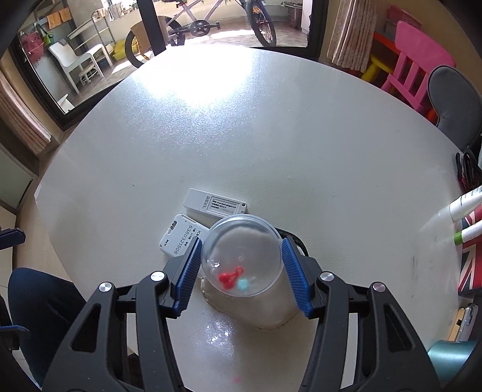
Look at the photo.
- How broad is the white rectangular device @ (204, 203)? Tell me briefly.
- That'd be about 2.0 cm.
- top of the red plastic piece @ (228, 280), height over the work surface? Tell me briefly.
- Its top is 2.6 cm up.
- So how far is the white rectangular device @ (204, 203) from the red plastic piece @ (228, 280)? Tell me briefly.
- About 7.3 cm apart.
